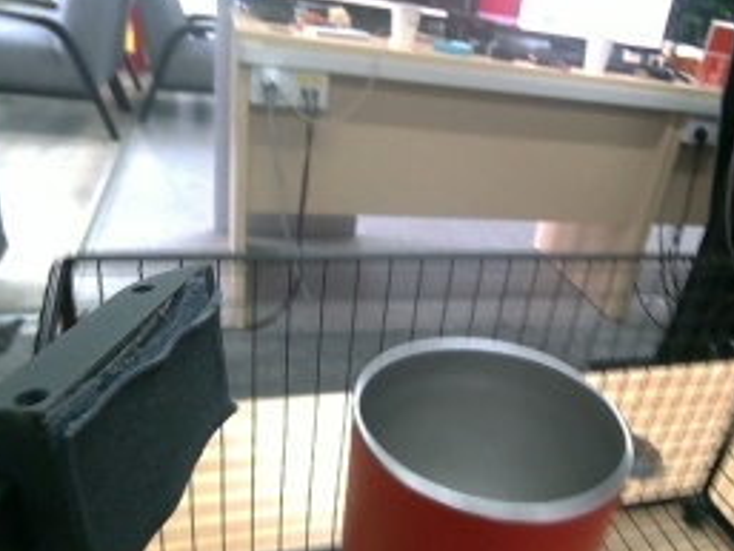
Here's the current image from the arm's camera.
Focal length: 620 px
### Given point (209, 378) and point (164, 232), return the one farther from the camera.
point (164, 232)

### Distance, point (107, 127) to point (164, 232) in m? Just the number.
1.07

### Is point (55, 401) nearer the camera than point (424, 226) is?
Yep

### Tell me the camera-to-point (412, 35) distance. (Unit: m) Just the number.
1.52

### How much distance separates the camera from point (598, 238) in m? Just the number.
1.96

